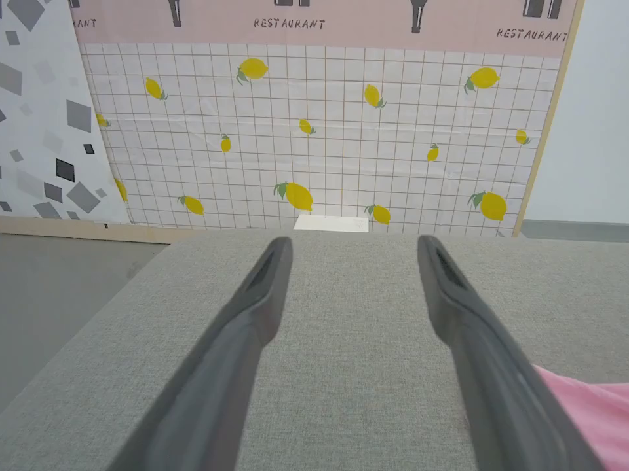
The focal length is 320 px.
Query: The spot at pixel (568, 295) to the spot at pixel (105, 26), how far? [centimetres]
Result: Around 107 cm
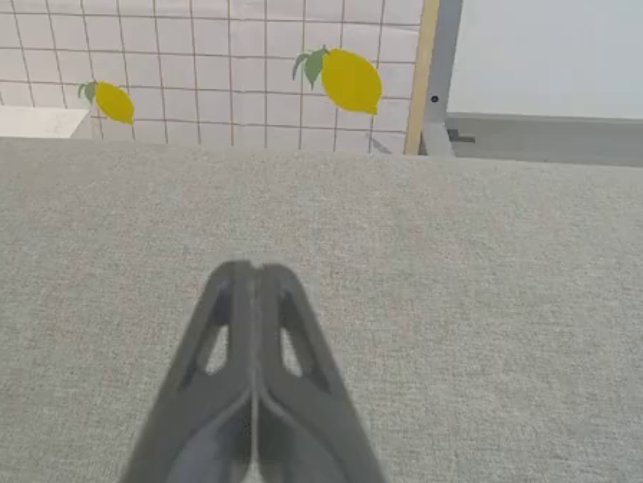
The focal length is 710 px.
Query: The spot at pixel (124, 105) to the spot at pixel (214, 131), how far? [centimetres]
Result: Around 13 cm
